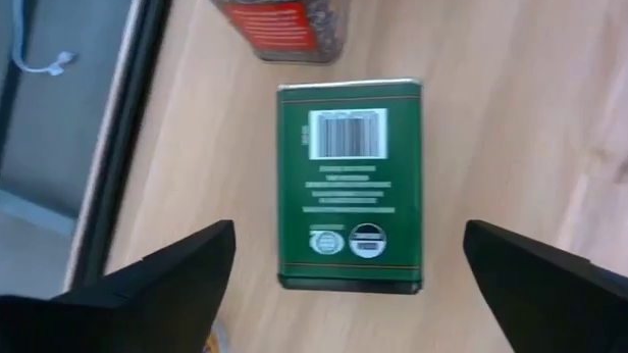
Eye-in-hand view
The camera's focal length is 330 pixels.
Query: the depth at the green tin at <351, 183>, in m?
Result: 0.125m
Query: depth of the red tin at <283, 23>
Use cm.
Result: 11.8cm
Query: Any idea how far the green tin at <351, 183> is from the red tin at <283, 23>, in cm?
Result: 6.2cm
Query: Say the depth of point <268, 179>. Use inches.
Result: 6.5in
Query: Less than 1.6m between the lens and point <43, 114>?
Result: Yes
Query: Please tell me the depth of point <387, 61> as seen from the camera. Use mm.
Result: 159mm
